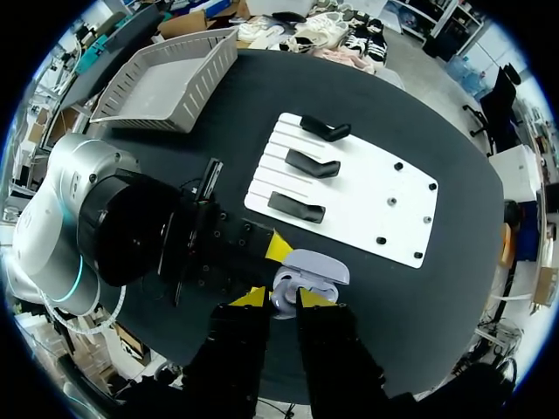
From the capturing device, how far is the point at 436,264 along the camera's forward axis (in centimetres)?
24.3

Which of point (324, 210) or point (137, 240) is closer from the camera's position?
point (137, 240)

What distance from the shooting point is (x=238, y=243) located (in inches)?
5.23

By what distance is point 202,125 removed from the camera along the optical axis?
0.267 meters

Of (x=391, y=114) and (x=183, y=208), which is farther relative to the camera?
(x=391, y=114)

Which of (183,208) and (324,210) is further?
(324,210)

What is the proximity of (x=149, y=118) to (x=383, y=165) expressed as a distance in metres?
0.364

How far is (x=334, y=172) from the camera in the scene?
0.687 feet

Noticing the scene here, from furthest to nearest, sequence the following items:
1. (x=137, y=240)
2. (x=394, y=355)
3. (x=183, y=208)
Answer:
(x=394, y=355)
(x=183, y=208)
(x=137, y=240)

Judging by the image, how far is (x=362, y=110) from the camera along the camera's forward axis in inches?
10.22

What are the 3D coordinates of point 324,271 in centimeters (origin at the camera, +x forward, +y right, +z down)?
(11.7, 2.7, 3.5)

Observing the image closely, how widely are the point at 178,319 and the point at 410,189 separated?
449mm

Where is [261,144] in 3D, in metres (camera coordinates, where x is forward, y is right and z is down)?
(0.261, -0.033, -0.113)

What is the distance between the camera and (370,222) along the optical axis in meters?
0.243

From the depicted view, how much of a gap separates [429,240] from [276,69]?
42.3 centimetres

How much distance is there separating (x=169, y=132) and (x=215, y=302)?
312mm

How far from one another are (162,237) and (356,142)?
0.906 feet

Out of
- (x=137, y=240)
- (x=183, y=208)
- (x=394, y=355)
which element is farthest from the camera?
(x=394, y=355)

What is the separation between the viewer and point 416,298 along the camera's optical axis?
0.242 m

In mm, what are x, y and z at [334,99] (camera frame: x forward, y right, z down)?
(262, 88, -207)

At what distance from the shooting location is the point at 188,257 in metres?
0.131

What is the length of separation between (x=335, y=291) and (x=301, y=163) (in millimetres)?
160

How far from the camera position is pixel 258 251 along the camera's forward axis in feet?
0.430
